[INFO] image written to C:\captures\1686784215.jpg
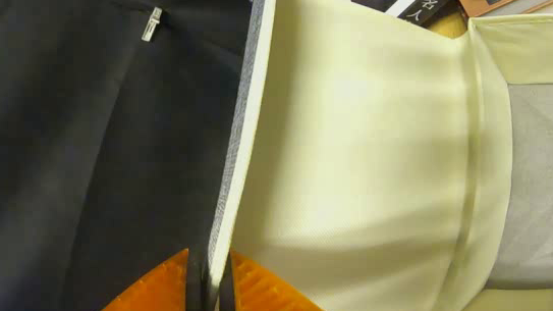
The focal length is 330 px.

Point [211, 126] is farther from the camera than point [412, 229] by 0.705 m.
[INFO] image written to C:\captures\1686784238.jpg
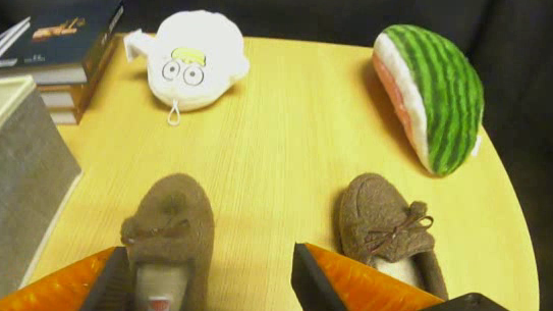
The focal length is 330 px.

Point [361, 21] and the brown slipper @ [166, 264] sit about 0.814 m from each other.
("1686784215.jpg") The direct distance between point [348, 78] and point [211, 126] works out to 0.756 m.
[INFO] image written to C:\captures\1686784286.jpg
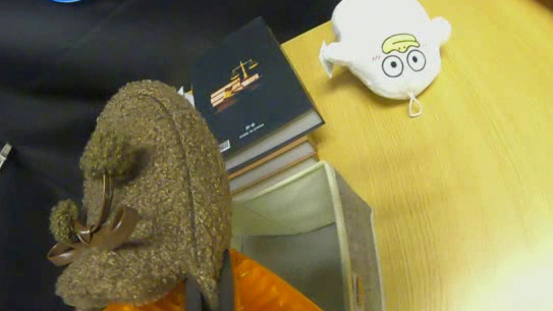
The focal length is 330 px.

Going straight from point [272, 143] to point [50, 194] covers 0.872 m.
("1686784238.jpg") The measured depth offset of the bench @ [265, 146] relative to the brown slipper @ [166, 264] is 0.234 m.
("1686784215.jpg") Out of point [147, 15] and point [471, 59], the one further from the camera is point [147, 15].
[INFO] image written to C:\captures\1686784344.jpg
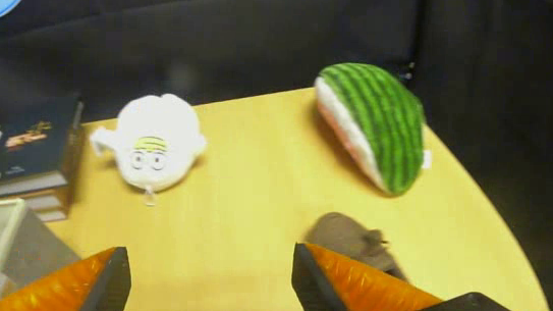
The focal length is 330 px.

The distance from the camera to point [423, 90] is 1.024 m.
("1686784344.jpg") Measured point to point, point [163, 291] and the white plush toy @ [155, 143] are 0.257 m apart.
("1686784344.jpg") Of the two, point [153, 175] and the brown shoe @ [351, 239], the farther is point [153, 175].
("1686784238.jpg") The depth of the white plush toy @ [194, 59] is 0.438 m.
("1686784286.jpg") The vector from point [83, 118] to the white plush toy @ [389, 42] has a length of 0.832 m.
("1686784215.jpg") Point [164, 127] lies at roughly 0.827 m from the camera.
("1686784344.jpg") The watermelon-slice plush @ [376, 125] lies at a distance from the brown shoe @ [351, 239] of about 0.187 m.
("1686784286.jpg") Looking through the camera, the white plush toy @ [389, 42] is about 0.407 m away.
